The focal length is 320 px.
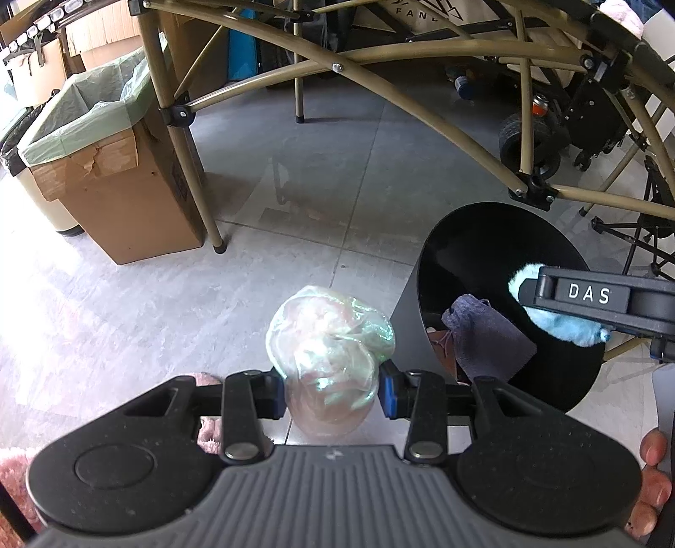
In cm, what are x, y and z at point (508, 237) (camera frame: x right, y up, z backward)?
(19.8, 5.1, -32.1)

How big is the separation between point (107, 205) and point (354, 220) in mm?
451

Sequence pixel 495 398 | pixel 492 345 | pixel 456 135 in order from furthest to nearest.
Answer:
pixel 492 345, pixel 456 135, pixel 495 398

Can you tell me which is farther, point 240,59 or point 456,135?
point 240,59

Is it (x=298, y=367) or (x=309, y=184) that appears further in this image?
(x=309, y=184)

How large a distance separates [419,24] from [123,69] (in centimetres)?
61.1

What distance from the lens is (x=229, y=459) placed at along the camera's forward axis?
0.06m

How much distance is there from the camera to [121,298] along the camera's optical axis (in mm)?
508

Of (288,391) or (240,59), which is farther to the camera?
(240,59)

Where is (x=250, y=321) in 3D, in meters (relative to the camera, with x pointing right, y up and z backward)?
(-0.140, -0.066, -0.506)

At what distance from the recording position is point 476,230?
31.9cm

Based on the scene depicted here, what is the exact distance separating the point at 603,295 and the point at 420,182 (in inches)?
23.99

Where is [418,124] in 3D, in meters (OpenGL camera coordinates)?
(0.226, 0.429, -0.764)

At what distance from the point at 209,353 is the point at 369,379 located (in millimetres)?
431

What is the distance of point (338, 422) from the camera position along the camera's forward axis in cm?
11.7

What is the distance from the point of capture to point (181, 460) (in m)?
0.05

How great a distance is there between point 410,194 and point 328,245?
22.2cm

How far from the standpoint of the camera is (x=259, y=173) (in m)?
0.66

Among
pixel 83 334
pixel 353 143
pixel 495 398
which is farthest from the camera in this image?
pixel 353 143

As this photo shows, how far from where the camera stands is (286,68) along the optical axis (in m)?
0.23

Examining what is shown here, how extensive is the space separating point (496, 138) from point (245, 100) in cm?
74.6

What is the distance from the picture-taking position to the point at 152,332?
1.591ft

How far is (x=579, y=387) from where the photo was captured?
0.709ft
